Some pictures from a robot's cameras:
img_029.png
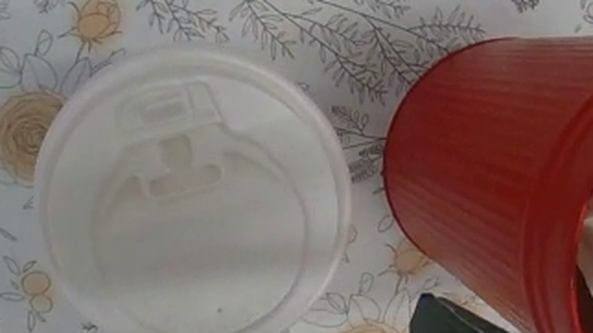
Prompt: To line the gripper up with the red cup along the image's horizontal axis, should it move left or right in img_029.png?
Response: right

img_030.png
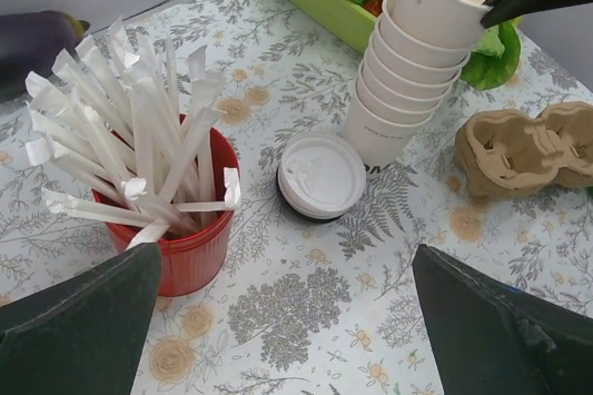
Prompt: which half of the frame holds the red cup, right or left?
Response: left

